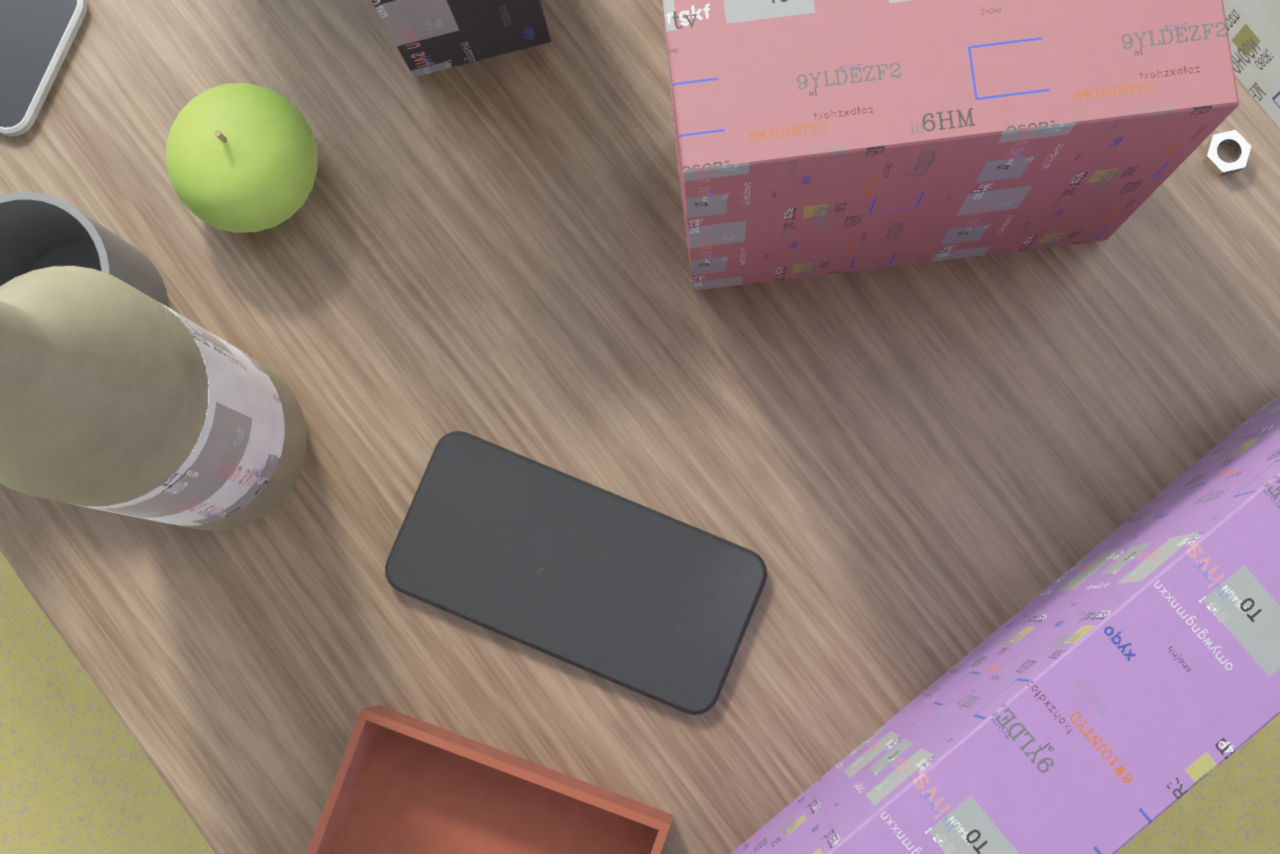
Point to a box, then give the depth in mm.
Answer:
[929, 125], 575 mm

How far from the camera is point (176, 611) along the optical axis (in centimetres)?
77.0

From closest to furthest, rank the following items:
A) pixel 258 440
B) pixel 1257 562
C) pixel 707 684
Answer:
pixel 1257 562 < pixel 258 440 < pixel 707 684

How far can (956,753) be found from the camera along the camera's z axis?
0.555 metres

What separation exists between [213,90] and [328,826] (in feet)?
0.984

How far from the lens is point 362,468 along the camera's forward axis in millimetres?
774

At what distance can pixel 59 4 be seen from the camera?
2.604 feet

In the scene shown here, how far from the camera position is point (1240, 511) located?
559 millimetres

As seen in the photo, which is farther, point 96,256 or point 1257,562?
point 96,256

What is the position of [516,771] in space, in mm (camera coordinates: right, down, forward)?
(-48, 135, 717)

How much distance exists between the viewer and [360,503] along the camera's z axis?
772mm

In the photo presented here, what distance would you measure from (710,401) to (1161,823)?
0.954m

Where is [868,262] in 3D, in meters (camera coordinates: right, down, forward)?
(0.094, -0.068, 0.758)

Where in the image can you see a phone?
(576, 572)

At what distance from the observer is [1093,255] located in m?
0.770

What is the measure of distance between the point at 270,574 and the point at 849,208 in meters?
0.293

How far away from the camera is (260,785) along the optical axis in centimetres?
76.1

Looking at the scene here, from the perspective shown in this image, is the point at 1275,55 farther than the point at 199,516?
Yes

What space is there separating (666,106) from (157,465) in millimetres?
291
